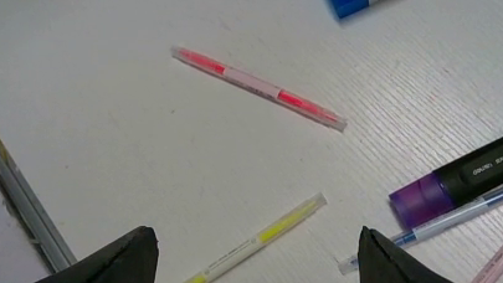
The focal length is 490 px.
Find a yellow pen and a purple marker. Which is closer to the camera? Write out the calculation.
Yellow pen: at (306, 209), depth ≈ 33.8 cm
Purple marker: at (496, 163), depth ≈ 30.0 cm
Compare the depths: 30.0 < 33.8
Closer to the camera: purple marker
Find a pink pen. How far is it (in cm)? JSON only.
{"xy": [247, 82], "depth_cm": 36.5}
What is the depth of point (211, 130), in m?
0.370
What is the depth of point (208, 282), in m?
0.348
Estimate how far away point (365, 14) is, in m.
0.354
